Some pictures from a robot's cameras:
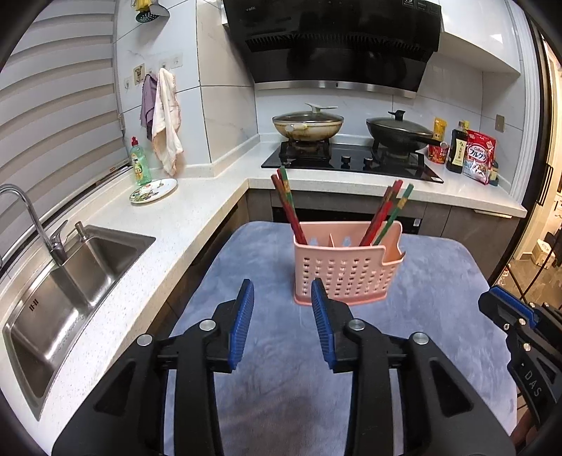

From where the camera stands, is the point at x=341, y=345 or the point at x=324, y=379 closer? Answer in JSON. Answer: {"value": "point at x=341, y=345"}
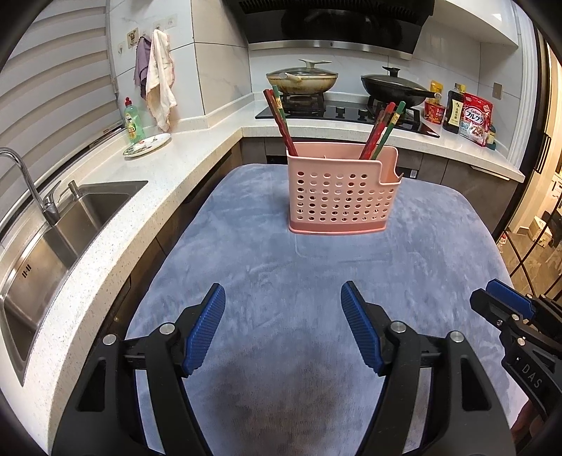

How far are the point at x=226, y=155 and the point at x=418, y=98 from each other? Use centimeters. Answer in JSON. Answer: {"value_cm": 79.7}
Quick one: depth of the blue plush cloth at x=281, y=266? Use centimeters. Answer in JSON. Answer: {"value_cm": 32.9}
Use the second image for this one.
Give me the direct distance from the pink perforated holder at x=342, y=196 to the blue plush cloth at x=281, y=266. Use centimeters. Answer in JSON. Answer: {"value_cm": 14.3}
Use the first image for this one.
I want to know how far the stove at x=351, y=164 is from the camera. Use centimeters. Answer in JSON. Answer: {"value_cm": 83.0}
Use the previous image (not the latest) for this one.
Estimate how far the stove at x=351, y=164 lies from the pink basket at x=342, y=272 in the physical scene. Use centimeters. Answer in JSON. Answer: {"value_cm": 63.6}
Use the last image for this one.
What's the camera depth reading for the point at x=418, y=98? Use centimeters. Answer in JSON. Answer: {"value_cm": 63.6}
